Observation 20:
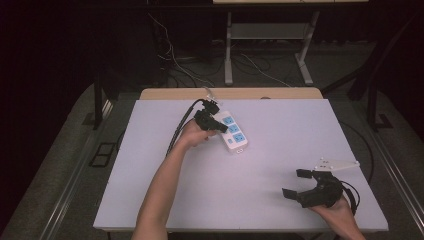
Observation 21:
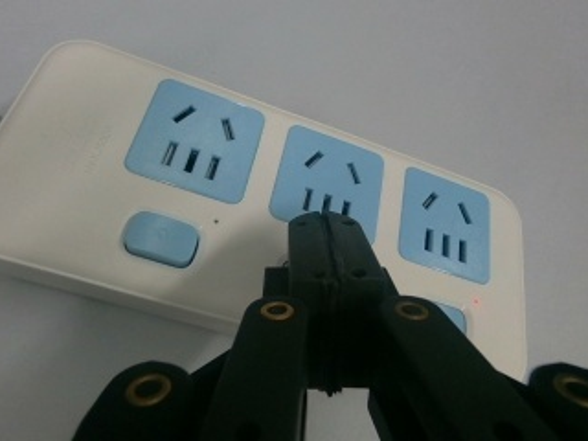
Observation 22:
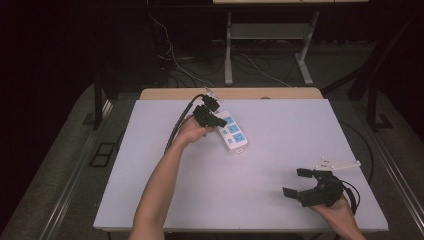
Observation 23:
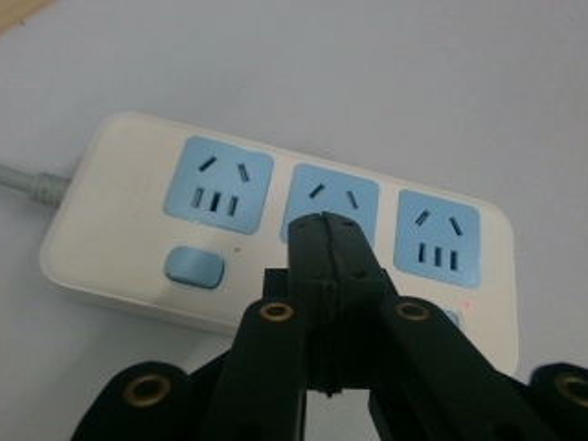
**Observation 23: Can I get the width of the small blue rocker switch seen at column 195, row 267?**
1.1 cm

